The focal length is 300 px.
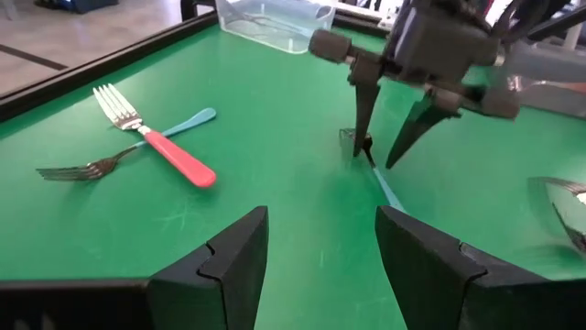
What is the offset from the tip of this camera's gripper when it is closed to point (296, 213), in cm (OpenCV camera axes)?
(-1.0, 2.0, 14.8)

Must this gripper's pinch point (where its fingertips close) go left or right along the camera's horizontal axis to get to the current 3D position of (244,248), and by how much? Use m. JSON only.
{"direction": "left", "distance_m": 0.023}

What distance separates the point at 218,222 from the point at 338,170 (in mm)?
129

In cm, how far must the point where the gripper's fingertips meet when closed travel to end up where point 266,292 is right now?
12.1

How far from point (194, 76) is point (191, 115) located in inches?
3.75

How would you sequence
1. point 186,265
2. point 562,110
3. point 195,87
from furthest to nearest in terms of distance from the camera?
point 562,110, point 195,87, point 186,265

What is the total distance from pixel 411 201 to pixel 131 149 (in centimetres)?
27.7

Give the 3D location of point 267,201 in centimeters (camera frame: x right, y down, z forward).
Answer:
(-2.5, 2.9, 26.4)

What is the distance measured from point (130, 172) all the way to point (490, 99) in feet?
1.044

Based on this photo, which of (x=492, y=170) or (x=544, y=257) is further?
(x=492, y=170)

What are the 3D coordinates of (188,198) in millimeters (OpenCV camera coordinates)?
(-94, 26, 258)

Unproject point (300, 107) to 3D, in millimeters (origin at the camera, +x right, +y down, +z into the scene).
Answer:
(6, -77, 380)

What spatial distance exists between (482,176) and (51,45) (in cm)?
285.4

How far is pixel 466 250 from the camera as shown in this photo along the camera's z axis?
0.070 m

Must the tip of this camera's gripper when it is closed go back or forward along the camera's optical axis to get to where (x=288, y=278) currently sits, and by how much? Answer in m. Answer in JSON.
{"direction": "forward", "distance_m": 0.105}

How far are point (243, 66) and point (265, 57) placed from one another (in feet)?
0.169

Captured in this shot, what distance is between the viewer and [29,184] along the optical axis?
0.826 feet

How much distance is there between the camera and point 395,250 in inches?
3.55

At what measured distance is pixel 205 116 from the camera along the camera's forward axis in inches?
13.48

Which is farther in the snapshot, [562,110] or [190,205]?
[562,110]

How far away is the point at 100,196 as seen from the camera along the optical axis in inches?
9.83

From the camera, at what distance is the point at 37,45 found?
2.130 m

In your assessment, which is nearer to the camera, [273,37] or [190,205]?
[190,205]

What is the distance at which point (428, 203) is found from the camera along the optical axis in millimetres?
283

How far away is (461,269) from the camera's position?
0.062 m

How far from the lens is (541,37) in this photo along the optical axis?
449 millimetres

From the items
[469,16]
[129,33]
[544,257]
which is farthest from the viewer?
[129,33]
